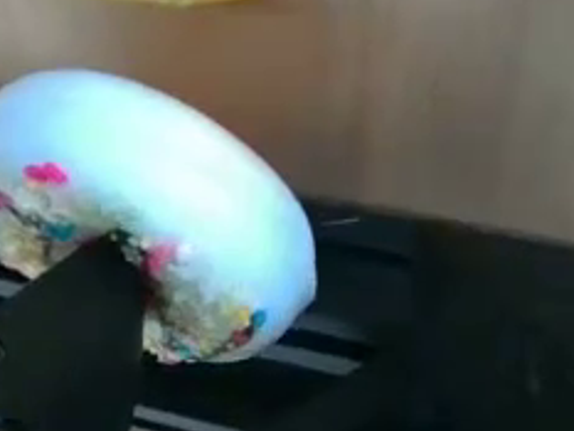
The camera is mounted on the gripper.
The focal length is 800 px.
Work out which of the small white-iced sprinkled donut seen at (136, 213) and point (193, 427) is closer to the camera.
Between point (193, 427) and the small white-iced sprinkled donut seen at (136, 213), the nearer to the camera turns out to be the small white-iced sprinkled donut seen at (136, 213).
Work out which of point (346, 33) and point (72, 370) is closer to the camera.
Between point (72, 370) and point (346, 33), the nearer to the camera turns out to be point (72, 370).
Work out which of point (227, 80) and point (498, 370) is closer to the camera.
Between point (498, 370) and point (227, 80), the nearer to the camera turns out to be point (498, 370).
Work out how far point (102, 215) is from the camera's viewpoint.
Point (102, 215) is at a depth of 0.100 meters.
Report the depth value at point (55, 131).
Point (55, 131) lies at roughly 0.097 meters from the camera.
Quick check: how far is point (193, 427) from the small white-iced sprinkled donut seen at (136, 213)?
A straight line from point (193, 427) to the small white-iced sprinkled donut seen at (136, 213) would be 0.054 meters long.
